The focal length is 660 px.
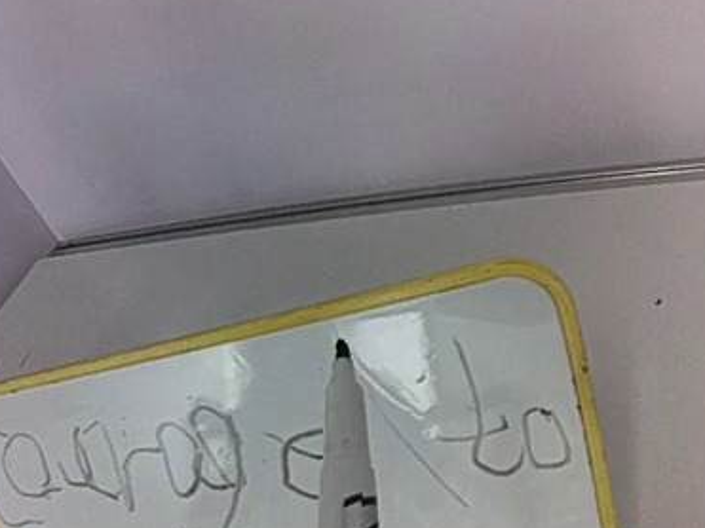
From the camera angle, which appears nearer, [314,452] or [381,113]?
[314,452]

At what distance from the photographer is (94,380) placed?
24.6 cm

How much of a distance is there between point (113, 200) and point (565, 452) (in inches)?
30.13

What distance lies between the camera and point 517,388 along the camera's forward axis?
207 mm

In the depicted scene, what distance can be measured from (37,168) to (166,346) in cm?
74.3

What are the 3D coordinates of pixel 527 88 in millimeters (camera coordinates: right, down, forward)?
(158, -160, 567)

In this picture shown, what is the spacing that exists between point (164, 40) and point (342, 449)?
0.628 m

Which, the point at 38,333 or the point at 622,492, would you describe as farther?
the point at 38,333

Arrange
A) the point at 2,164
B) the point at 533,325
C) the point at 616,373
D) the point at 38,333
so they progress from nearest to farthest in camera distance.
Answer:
the point at 533,325 → the point at 616,373 → the point at 38,333 → the point at 2,164

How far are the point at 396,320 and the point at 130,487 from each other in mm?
138

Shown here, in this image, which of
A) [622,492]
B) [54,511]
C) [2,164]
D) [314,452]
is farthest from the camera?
[2,164]

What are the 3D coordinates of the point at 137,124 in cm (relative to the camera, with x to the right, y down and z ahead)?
(-25.4, -16.6, 73.8)

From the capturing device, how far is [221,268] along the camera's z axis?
0.671 metres

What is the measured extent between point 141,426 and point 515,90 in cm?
45.9

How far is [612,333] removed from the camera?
1.365 ft

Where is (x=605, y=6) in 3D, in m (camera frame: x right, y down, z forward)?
(0.209, -0.214, 0.489)

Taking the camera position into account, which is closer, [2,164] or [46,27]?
[46,27]

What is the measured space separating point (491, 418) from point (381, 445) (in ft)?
0.131

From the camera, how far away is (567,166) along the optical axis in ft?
1.993

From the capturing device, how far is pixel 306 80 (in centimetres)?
63.3

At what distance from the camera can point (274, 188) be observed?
74.5cm

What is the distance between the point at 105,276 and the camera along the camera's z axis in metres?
0.761

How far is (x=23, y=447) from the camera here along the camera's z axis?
266 millimetres
